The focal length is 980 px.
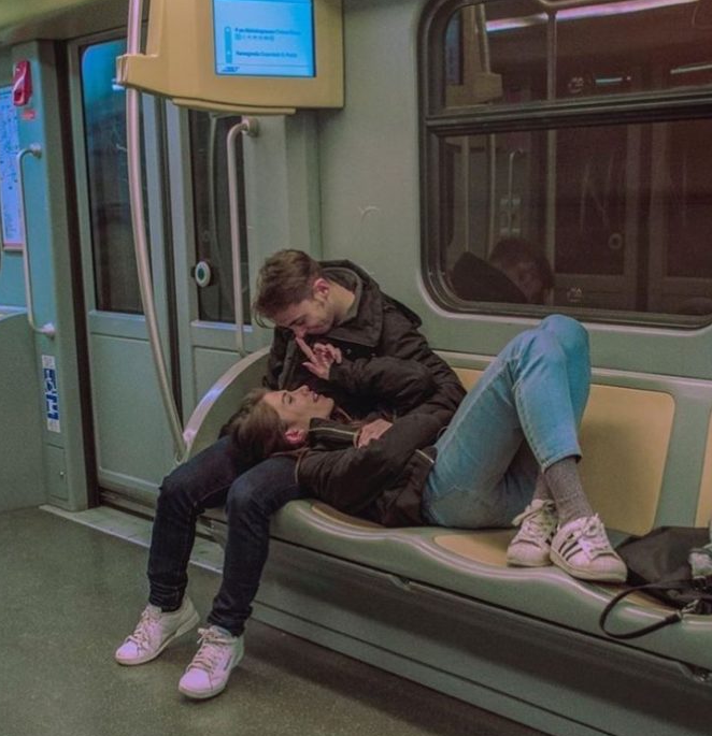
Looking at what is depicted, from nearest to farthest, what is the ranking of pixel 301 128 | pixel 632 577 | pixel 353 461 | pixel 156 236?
1. pixel 632 577
2. pixel 353 461
3. pixel 301 128
4. pixel 156 236

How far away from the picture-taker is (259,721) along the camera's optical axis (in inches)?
103

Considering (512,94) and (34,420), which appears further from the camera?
(34,420)

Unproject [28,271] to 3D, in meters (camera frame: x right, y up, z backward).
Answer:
(-1.45, 0.43, -4.33)

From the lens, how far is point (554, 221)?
276cm

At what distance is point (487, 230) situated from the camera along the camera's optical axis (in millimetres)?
2910

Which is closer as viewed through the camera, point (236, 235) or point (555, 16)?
point (555, 16)

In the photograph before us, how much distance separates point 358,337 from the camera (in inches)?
113

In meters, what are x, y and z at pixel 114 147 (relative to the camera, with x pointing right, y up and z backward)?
(-1.02, 0.93, -4.14)

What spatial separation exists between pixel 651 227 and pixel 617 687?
3.80 feet

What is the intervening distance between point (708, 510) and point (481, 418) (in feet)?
1.92

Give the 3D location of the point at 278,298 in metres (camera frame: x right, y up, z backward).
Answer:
(-0.22, 0.20, -2.79)

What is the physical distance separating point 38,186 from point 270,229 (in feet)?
4.80

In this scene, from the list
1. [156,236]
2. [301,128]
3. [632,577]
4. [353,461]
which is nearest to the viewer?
[632,577]

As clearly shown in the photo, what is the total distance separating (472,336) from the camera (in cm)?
293

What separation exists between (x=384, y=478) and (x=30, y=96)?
2662mm

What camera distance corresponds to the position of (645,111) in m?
2.45

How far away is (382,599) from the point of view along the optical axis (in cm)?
273

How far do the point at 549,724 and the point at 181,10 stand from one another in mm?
2143

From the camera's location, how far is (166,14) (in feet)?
8.91

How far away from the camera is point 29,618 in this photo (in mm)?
3315

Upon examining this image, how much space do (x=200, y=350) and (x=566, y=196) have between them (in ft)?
5.46
